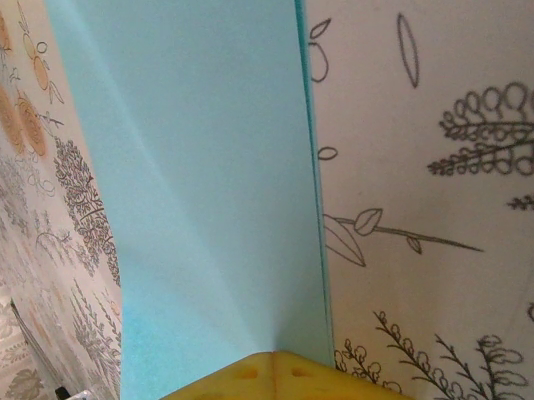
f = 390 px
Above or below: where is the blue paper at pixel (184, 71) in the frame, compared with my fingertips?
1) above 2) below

1) above

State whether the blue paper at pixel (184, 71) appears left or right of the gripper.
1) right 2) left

2) left

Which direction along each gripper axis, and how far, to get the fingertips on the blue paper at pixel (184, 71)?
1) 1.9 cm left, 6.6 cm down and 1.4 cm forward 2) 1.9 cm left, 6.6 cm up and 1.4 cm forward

2) 1.9 cm left, 6.6 cm up and 1.4 cm forward

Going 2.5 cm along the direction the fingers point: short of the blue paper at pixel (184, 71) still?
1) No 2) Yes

1) No

